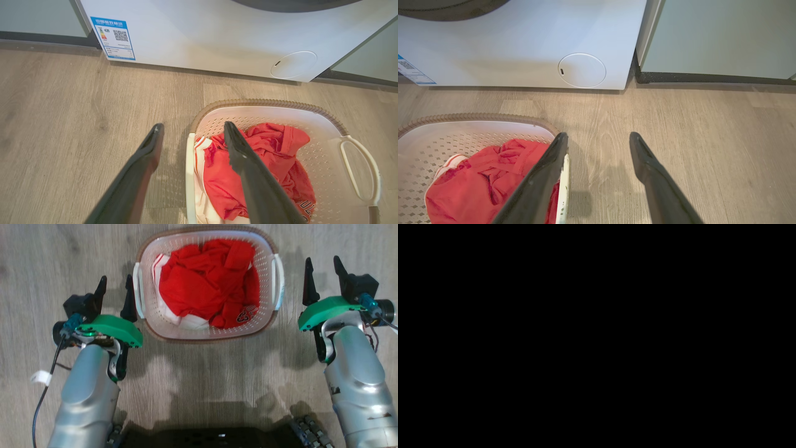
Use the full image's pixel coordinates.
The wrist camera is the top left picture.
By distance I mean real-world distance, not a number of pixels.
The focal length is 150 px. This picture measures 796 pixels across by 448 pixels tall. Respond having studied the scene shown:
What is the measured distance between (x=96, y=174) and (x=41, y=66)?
33.3 cm

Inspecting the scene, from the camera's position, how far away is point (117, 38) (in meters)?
0.33

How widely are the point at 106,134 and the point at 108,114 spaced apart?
0.05 metres

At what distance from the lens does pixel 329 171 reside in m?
0.28

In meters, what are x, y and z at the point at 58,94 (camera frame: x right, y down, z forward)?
(-0.340, -0.032, 0.360)

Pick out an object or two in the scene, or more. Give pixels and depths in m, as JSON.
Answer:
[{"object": "white washing machine", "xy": [202, 34], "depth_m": 0.316}]

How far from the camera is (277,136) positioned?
1.019 ft

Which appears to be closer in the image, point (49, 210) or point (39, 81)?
point (49, 210)

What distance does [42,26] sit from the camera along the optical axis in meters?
0.30

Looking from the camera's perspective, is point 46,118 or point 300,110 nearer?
point 300,110

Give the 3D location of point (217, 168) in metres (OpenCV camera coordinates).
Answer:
(0.035, 0.114, 0.283)

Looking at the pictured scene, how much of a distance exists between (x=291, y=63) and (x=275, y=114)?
0.19m

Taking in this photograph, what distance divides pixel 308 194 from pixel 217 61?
0.36 m

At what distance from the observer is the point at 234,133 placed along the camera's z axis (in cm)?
8.9

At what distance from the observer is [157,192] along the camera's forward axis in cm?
30.6

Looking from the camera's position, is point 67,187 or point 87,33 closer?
point 67,187

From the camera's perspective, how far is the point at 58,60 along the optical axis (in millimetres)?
399

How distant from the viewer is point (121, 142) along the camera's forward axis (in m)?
0.34
